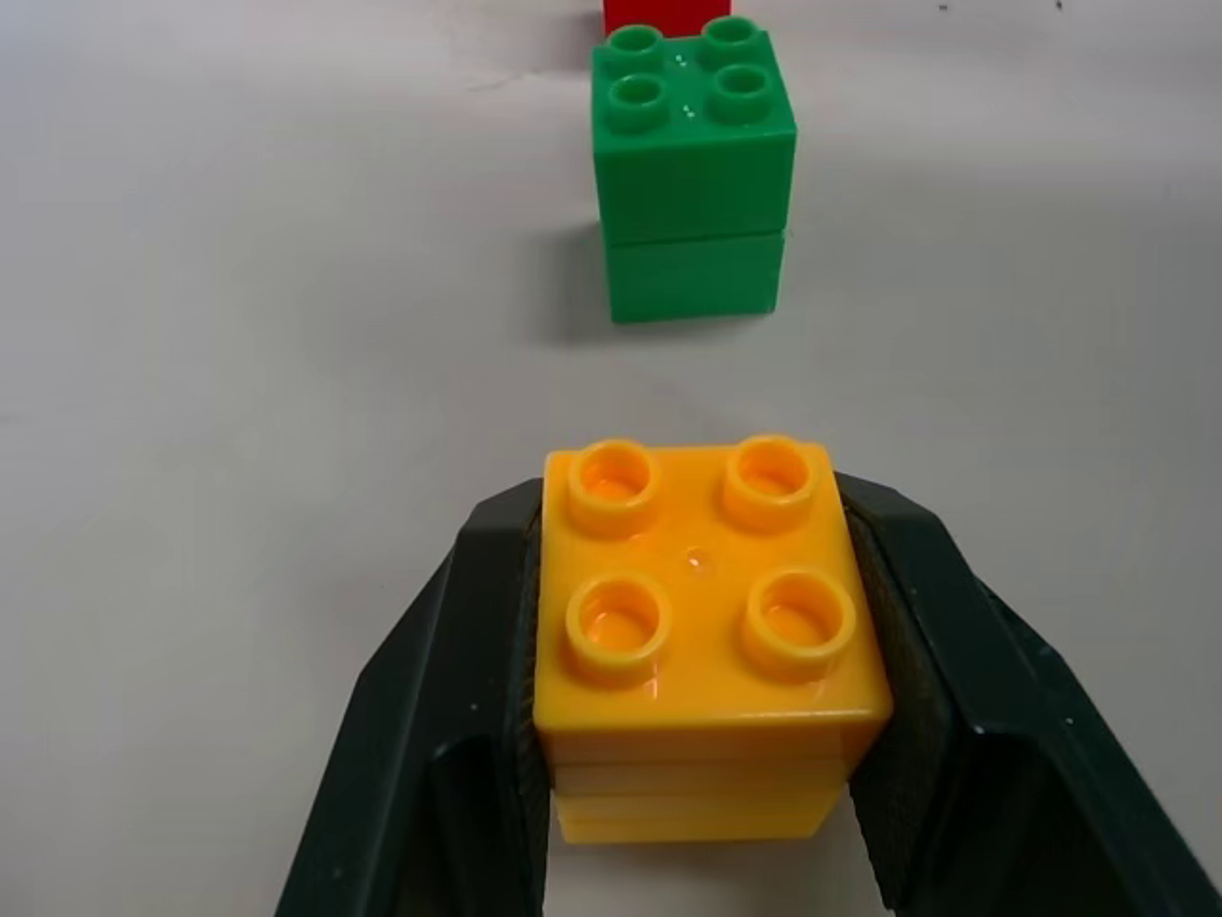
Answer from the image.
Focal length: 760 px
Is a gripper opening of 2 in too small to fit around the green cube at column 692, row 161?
nope

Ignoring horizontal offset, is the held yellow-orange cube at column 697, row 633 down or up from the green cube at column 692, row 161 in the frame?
down

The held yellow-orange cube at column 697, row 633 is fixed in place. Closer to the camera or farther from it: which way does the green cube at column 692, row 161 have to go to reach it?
closer

